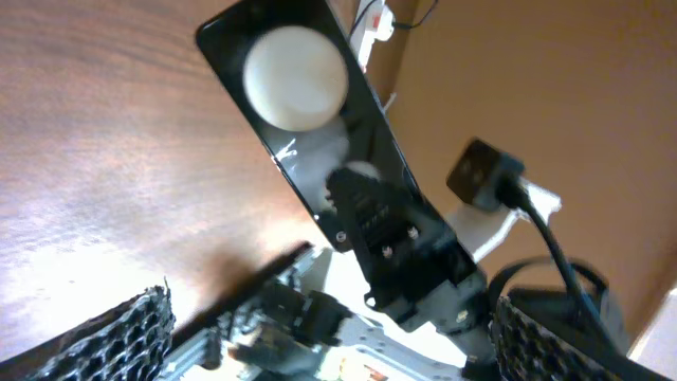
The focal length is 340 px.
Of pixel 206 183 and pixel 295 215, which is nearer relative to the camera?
pixel 206 183

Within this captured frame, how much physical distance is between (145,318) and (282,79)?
13.6 centimetres

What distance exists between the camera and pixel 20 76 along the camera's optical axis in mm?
200

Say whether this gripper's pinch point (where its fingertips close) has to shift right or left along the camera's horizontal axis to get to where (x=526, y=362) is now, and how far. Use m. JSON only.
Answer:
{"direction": "right", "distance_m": 0.047}

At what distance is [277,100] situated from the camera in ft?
0.612

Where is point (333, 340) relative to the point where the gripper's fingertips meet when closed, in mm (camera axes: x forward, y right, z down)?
(431, -7, 195)

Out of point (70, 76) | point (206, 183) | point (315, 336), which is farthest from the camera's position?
point (315, 336)

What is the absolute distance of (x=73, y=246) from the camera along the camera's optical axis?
0.267m

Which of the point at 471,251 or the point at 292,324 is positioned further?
the point at 292,324

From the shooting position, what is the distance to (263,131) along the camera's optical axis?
19.3 centimetres

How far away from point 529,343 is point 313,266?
768mm

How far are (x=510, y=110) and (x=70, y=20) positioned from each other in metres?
0.888

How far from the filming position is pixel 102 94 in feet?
0.806

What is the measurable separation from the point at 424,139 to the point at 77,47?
0.837 meters

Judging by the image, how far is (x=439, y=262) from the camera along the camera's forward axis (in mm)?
223

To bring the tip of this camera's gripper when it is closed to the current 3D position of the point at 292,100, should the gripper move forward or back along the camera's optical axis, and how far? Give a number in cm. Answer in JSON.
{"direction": "forward", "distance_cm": 9.2}

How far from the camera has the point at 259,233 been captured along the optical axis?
0.548m

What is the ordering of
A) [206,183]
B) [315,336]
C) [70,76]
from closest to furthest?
[70,76] < [206,183] < [315,336]

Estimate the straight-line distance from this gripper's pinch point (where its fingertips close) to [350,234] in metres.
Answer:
0.125

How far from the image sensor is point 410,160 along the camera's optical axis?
0.971 meters

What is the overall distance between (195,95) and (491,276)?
2.944ft

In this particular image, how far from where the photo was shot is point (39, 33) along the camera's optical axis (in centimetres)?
20.1

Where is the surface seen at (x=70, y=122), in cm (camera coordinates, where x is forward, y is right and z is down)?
(23.3, -18.4, -4.7)

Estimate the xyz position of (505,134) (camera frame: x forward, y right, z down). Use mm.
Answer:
(875, 425, -144)

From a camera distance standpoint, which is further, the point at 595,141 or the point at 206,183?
the point at 595,141

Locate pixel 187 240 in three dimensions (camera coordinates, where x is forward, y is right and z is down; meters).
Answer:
(0.392, -0.173, 0.057)

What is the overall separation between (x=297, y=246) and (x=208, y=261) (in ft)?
0.964
